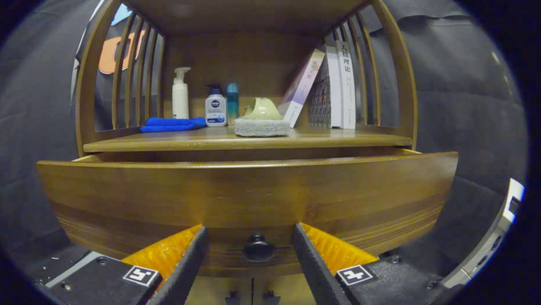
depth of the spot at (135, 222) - 13 centimetres
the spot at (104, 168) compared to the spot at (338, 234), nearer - the spot at (104, 168)
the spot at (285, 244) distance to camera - 15 centimetres
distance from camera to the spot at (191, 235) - 12 centimetres
